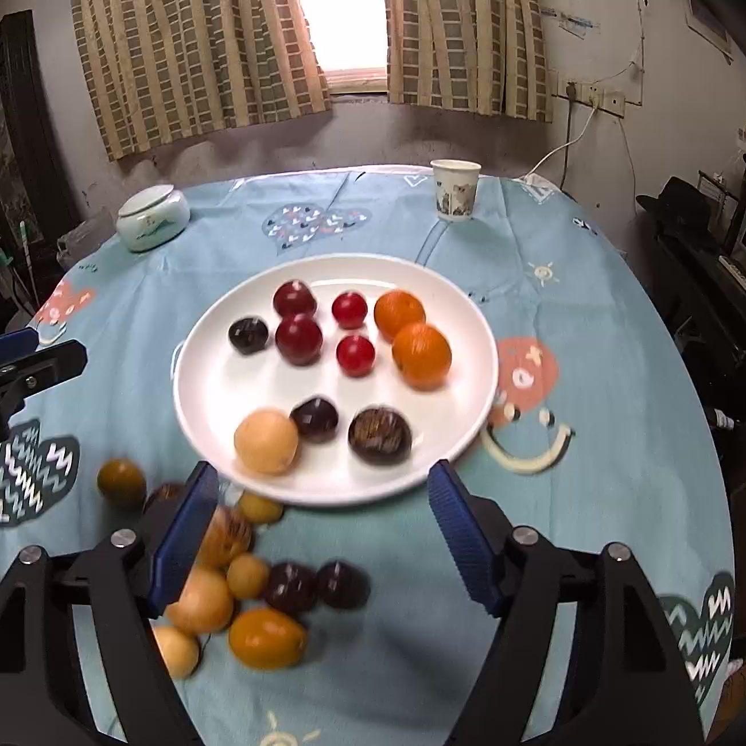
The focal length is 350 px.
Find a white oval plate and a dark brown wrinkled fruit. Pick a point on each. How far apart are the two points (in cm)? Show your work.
White oval plate: pixel (220, 384), depth ≈ 29.1 cm
Dark brown wrinkled fruit: pixel (379, 431), depth ≈ 21.9 cm
Difference in the image plane ≈ 12.6 cm
Depth difference = 29.1 - 21.9 = 7.2 cm
Straight-line distance = √(difference in the image plane² + depth difference²) = √(12.6² + 7.2²) = 14.5 cm
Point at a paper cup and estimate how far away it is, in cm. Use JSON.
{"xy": [455, 177], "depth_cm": 39.5}
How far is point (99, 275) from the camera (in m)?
0.496
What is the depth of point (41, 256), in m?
1.231
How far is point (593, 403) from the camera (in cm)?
22.4
